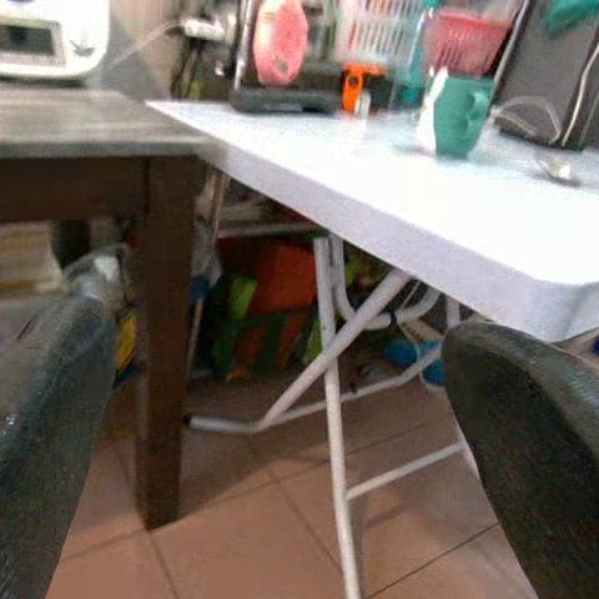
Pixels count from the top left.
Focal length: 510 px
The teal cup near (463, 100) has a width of 6 centimetres.
